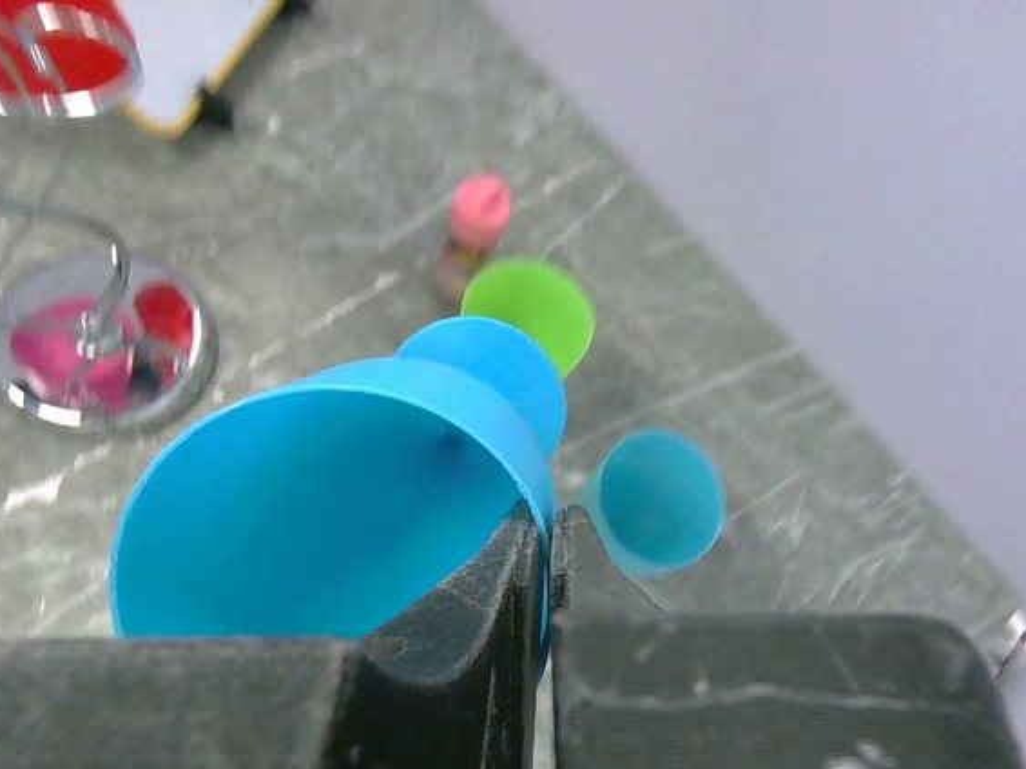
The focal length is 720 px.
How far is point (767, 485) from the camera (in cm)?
64.2
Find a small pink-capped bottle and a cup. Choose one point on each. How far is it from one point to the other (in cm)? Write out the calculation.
Small pink-capped bottle: at (481, 209), depth: about 50.2 cm
Cup: at (653, 499), depth: about 48.4 cm
Offset across the image: about 23.5 cm
Depth offset = 50.2 - 48.4 = 1.8 cm
Distance = sqrt(offset across the image^2 + depth offset^2) = sqrt(23.5^2 + 1.8^2) = 23.6 cm
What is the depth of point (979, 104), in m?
0.459
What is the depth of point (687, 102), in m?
0.630
